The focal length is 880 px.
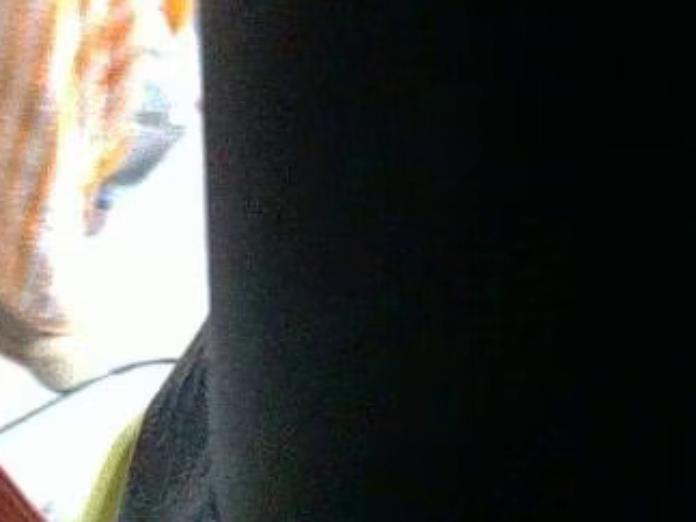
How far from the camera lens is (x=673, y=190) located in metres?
0.054

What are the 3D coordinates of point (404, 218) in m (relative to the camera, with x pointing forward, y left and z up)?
(0.057, -0.004, 0.003)

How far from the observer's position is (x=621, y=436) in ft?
0.207

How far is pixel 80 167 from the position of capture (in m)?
0.833

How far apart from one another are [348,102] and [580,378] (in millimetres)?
25

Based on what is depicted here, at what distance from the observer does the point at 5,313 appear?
3.080 feet

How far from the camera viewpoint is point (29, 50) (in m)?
0.727

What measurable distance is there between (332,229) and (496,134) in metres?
0.013

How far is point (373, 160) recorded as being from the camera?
56mm

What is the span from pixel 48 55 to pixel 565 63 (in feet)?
2.473

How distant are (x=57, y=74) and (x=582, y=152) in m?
0.764

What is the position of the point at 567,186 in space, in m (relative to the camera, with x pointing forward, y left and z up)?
(0.055, -0.014, 0.005)

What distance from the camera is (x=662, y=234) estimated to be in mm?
56

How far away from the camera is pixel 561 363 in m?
0.061

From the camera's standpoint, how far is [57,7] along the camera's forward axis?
71.6cm

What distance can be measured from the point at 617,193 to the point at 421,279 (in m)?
0.014

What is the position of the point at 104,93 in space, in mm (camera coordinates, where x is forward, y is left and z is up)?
(851, 245, 168)
